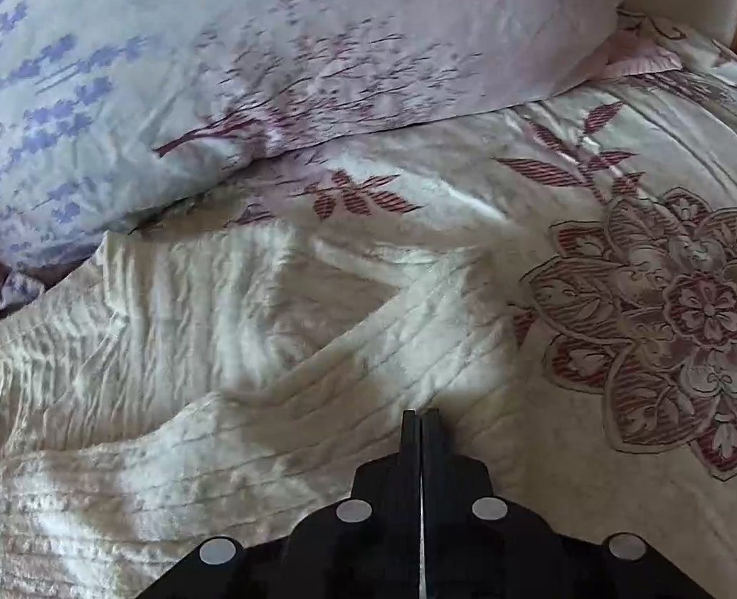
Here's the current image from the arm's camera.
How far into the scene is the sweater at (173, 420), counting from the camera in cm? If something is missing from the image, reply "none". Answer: 13 cm
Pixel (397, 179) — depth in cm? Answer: 18 cm
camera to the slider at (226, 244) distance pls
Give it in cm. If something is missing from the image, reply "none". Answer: none
